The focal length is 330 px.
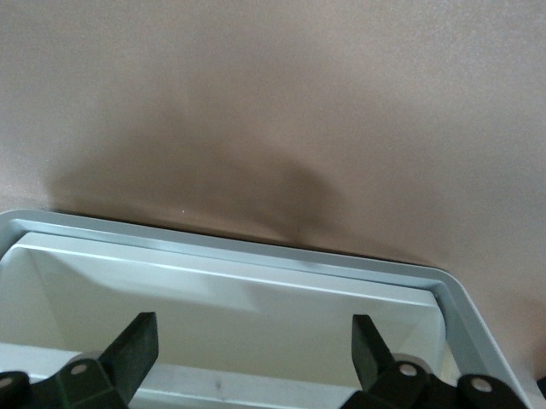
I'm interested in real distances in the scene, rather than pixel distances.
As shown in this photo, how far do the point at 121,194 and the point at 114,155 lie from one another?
0.026 m

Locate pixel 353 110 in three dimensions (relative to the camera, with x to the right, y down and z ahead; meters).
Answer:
(0.037, -0.047, 0.159)

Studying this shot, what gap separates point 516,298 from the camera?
219 mm

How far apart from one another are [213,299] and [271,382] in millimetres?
72

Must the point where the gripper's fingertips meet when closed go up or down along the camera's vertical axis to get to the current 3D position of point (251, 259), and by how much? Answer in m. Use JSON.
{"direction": "up", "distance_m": 0.032}

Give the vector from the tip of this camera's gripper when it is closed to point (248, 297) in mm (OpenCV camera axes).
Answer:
(-6, -8, 36)

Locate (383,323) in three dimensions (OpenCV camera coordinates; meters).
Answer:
(0.067, 0.072, 0.206)

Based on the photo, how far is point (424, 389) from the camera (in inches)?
3.81

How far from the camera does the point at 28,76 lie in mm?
163

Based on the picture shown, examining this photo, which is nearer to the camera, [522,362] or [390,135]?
[390,135]

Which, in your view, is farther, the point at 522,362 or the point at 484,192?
the point at 522,362

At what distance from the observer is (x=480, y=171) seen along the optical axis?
17.0 cm

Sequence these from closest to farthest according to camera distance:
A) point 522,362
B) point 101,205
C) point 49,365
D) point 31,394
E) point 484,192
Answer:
1. point 31,394
2. point 49,365
3. point 484,192
4. point 101,205
5. point 522,362

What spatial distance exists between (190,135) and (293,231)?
8.2 cm

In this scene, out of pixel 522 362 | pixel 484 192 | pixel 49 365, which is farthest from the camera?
pixel 522 362

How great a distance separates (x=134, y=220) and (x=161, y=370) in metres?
0.101

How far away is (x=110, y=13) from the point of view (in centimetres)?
14.4

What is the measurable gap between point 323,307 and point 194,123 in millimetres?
130

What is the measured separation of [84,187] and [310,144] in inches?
5.41

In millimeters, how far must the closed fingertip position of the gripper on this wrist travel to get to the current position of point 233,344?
73

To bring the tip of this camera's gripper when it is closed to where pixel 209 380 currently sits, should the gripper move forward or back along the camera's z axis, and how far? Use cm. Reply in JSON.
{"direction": "back", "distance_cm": 2.5}

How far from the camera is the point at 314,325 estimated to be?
0.211 metres

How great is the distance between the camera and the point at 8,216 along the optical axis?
19.1 centimetres

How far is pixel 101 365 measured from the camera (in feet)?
0.365

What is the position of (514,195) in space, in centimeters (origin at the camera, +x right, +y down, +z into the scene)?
(12.8, -0.7, 17.6)

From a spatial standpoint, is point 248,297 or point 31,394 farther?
point 248,297

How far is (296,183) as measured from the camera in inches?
7.25
